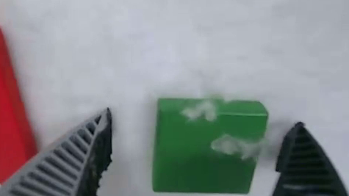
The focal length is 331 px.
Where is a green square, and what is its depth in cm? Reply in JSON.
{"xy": [208, 145], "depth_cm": 11.1}
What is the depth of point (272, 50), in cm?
10.6
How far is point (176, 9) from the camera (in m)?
0.102
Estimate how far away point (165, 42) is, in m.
0.106
